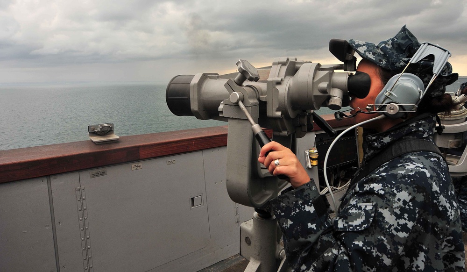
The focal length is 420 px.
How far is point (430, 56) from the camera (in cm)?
101.2
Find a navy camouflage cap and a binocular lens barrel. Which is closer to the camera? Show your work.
Navy camouflage cap: at (402, 56), depth ≈ 103.9 cm
Binocular lens barrel: at (179, 95), depth ≈ 128.7 cm
Compare the depths: 103.9 < 128.7
Closer to the camera: navy camouflage cap
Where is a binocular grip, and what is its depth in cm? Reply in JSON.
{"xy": [262, 143], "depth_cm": 102.0}
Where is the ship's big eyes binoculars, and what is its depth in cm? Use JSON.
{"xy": [272, 89], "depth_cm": 112.4}
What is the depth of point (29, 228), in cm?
158.0
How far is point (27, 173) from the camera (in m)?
1.537
